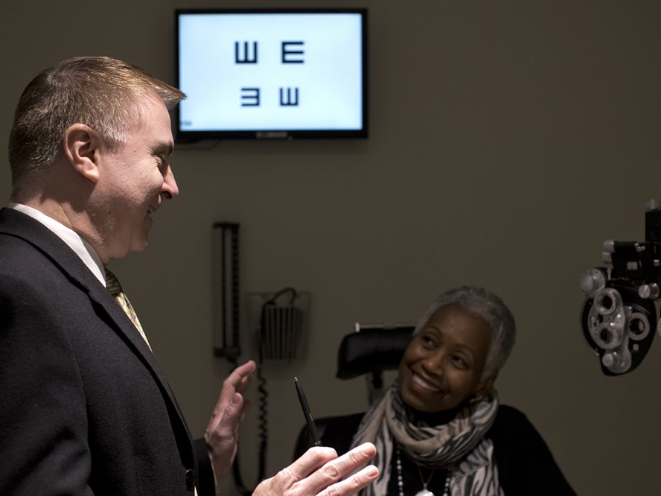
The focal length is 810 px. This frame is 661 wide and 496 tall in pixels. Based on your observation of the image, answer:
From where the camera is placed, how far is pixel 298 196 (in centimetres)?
348

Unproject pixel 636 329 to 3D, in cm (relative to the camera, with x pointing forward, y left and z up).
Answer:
(198, -76, -20)

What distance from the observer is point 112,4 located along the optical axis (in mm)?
3432

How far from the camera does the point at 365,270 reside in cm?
350

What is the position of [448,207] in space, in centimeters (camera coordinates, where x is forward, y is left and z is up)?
(351, -52, 18)

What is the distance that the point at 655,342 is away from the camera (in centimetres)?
348

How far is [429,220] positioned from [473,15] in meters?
0.91

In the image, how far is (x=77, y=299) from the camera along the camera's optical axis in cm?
125

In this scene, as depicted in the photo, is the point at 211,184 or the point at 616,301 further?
the point at 211,184

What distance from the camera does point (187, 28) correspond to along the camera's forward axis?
335cm

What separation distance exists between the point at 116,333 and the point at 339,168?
7.43ft

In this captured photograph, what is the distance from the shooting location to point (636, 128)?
3.53 m

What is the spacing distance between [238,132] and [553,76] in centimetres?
139

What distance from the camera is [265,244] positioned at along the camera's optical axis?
3.48 meters

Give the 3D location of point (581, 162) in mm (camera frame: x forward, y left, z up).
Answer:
(3523, -1104, 375)

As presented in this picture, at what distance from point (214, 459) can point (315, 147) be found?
1.89 metres

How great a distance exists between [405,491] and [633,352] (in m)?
0.81

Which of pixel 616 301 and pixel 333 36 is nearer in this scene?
pixel 616 301

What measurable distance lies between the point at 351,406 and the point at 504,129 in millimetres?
1381

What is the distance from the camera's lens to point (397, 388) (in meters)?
2.54
